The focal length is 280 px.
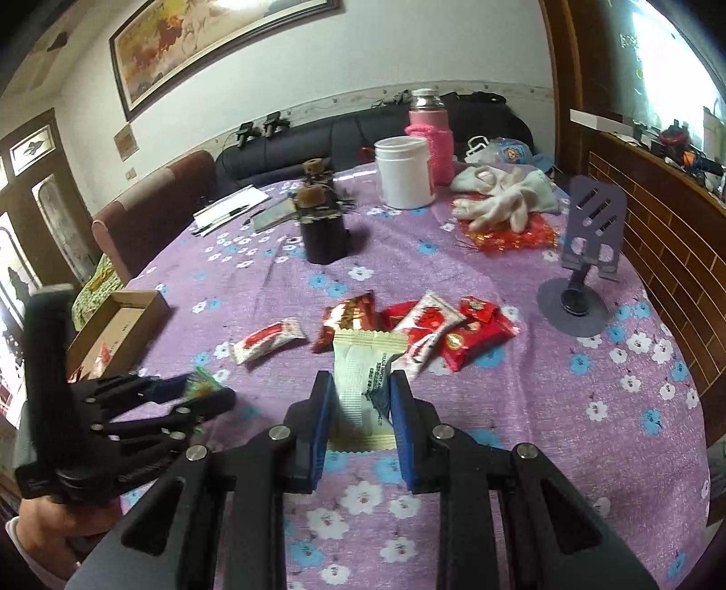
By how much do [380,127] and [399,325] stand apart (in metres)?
1.351

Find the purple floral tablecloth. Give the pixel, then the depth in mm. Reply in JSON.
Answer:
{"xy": [522, 409], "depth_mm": 166}

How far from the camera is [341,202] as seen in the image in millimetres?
451

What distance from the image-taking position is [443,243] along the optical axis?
0.311 meters

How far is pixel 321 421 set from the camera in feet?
0.275

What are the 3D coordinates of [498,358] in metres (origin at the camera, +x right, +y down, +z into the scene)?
(0.110, 0.043, 0.202)

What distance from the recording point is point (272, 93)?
128.5 centimetres

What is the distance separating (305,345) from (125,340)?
25.8 centimetres

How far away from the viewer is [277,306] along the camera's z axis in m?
0.304

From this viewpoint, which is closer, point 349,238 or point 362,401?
point 362,401

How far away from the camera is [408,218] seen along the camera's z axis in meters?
0.396

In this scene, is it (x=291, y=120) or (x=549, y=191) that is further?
(x=291, y=120)

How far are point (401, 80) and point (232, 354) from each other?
5.347 feet

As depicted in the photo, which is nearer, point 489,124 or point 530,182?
point 530,182

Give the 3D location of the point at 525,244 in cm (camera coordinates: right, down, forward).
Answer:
(19.1, -7.1, 27.9)

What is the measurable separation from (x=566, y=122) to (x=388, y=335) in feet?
5.272

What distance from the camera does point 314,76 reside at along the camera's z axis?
1.205 metres

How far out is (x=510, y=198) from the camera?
0.304m
